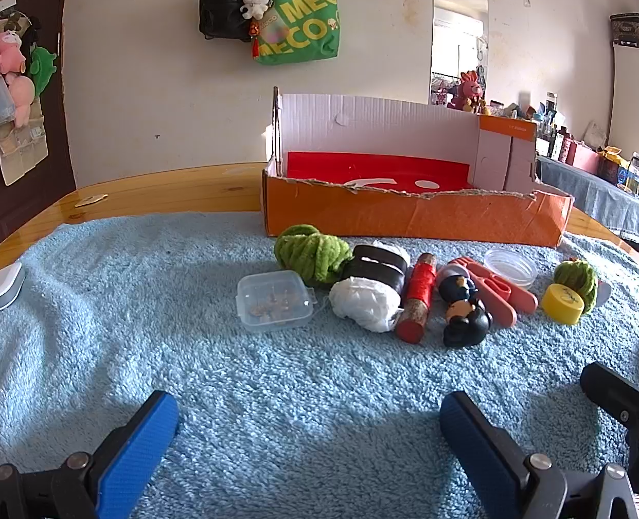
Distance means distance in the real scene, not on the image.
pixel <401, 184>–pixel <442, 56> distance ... 1247 millimetres
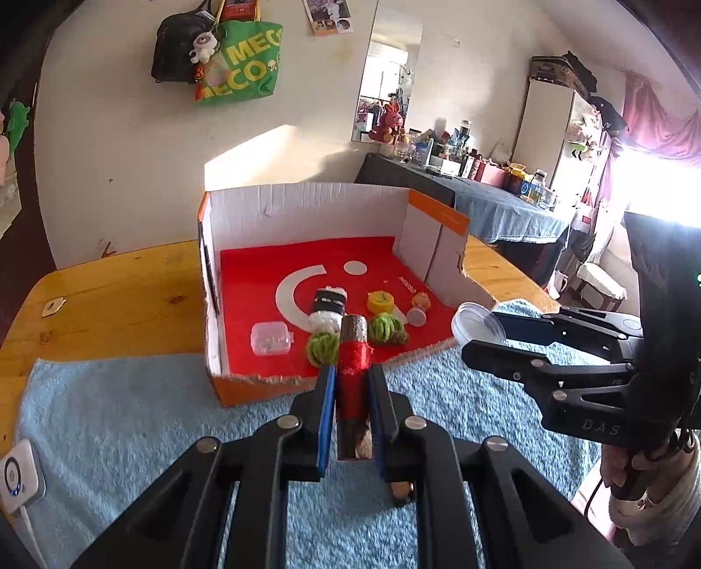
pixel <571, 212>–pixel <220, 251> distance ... 2294 millimetres
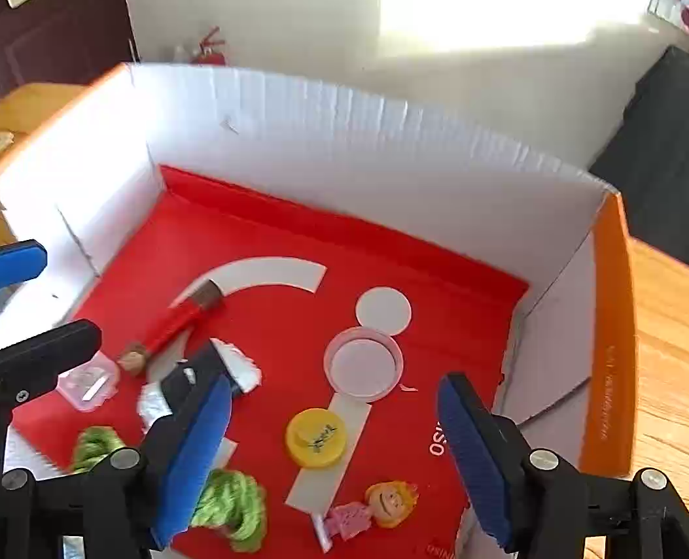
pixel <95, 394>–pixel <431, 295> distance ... 216 millimetres
